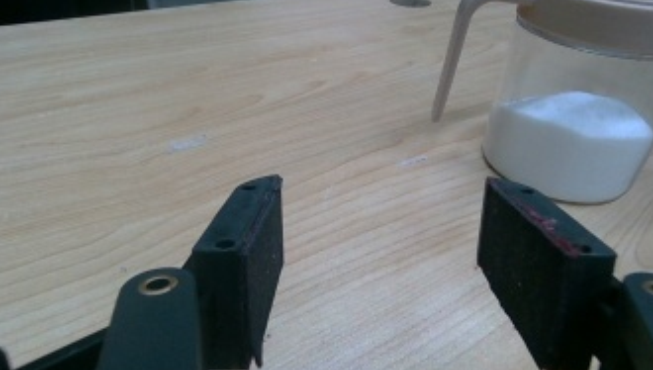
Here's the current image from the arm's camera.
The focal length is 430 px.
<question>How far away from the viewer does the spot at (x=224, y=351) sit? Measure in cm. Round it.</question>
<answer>The depth is 8 cm.</answer>
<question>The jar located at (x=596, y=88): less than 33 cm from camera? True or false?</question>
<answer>True</answer>
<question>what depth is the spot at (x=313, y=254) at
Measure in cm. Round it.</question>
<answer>18 cm.</answer>
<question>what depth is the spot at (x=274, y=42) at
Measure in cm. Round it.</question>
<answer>Somewhere near 38 cm.</answer>
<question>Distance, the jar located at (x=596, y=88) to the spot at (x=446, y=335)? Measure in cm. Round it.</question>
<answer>That's roughly 12 cm.</answer>
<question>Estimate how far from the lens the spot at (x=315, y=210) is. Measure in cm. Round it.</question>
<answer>About 20 cm from the camera.</answer>
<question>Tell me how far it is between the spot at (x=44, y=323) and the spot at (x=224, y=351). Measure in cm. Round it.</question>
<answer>They're about 11 cm apart.</answer>
